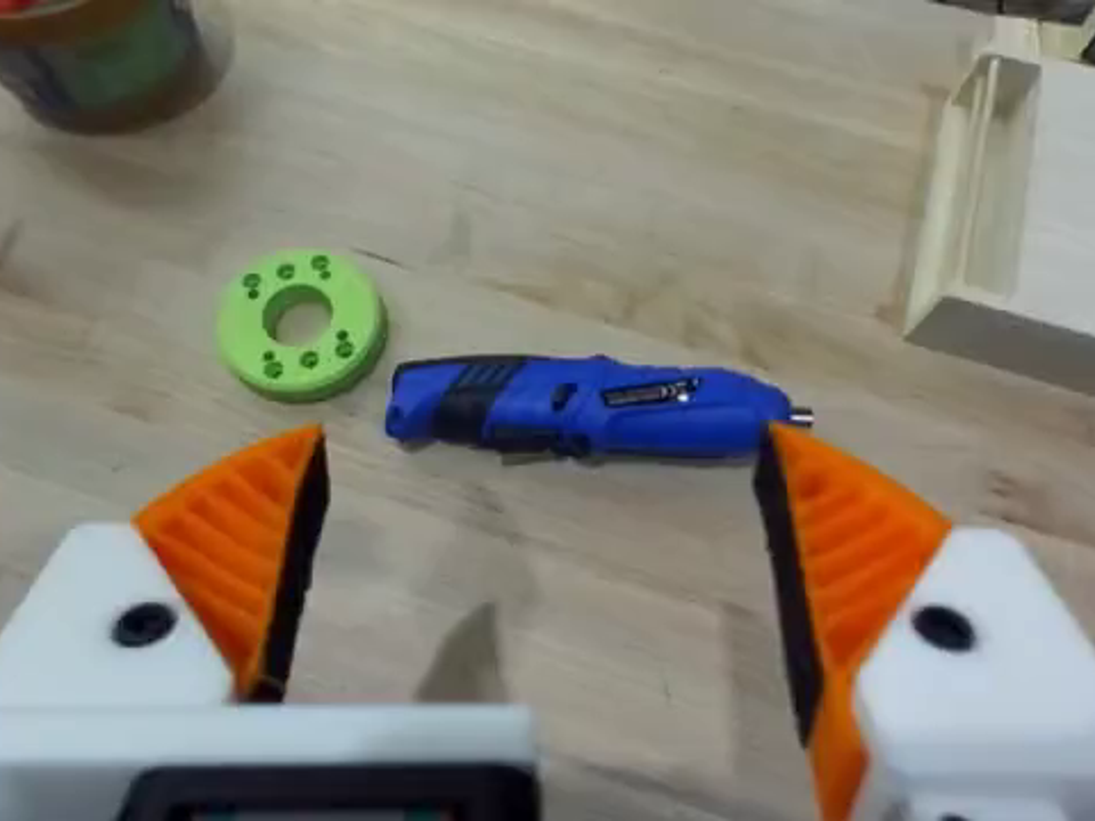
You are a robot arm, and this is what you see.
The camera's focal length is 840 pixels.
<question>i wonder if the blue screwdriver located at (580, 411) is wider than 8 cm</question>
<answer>No</answer>
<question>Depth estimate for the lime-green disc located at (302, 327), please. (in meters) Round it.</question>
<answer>Approx. 0.47 m</answer>
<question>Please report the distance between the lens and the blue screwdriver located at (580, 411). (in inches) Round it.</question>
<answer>Approx. 16 in</answer>
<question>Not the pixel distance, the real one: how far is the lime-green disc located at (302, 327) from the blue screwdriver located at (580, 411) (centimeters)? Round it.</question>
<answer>Approx. 17 cm</answer>
